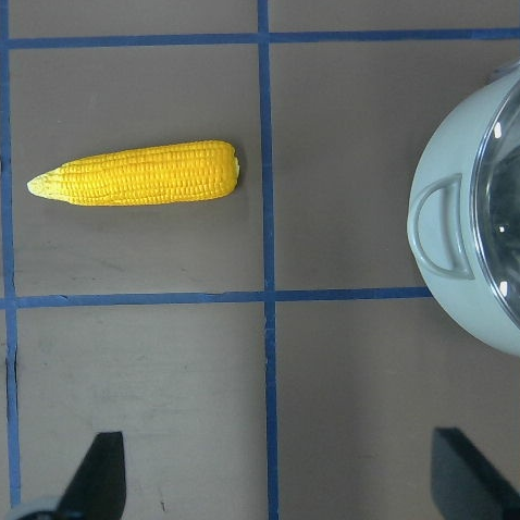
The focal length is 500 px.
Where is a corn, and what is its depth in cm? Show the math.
Pixel: (199, 171)
Endpoints: (29, 189), (237, 166)
Apparent size = √((237 − 29)² + (189 − 166)²) = 209 px
Real size ≈ 18.3 cm
Depth = focal length × real size / apparent size = 500 × 18.3 / 209 = 43.8 cm
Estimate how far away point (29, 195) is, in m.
0.47
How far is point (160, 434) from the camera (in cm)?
46.8
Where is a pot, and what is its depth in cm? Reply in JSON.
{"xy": [467, 180], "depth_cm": 33.6}
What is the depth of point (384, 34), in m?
0.46
